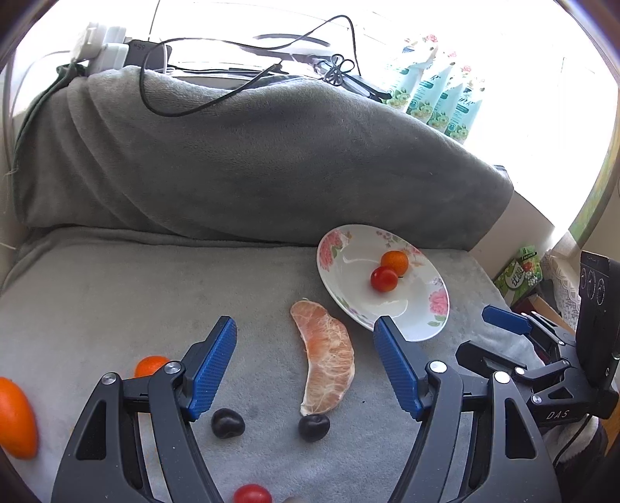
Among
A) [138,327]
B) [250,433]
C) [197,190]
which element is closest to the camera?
[250,433]

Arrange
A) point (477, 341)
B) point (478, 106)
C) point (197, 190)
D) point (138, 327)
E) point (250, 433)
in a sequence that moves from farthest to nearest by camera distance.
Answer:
point (478, 106) > point (477, 341) > point (197, 190) > point (138, 327) > point (250, 433)

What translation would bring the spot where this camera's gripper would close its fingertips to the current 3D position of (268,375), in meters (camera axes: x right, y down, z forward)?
(-0.030, 0.063, 0.048)

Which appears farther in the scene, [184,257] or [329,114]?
[184,257]

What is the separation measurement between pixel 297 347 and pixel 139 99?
0.26 meters

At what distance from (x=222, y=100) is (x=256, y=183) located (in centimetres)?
9.0

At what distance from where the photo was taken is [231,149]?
0.18 metres

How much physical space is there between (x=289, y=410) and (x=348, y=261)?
0.619ft

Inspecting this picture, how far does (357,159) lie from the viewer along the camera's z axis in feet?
0.74

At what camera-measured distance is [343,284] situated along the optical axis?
262 mm

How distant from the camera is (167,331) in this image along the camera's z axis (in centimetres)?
17.8

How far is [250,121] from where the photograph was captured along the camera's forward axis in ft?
0.56

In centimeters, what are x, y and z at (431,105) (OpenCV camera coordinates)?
(25.7, -30.9, 36.3)

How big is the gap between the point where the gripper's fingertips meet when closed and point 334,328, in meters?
0.08

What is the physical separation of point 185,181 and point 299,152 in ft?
0.37

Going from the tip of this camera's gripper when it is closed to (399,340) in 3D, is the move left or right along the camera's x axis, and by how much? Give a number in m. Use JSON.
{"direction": "right", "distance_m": 0.039}

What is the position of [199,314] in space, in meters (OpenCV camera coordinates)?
(-0.098, 0.053, 0.200)

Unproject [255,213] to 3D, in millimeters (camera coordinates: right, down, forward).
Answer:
(-55, -47, 252)

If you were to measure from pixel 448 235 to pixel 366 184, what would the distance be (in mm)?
227

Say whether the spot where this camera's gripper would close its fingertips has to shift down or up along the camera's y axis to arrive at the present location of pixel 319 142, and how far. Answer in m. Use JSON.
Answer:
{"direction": "up", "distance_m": 0.140}

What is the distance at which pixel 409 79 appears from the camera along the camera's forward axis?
0.32m

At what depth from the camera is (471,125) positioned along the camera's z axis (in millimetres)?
386

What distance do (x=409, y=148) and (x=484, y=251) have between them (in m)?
0.45

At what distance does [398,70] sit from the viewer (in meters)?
0.32

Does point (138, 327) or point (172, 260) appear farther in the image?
point (172, 260)

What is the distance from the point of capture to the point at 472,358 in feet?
0.38
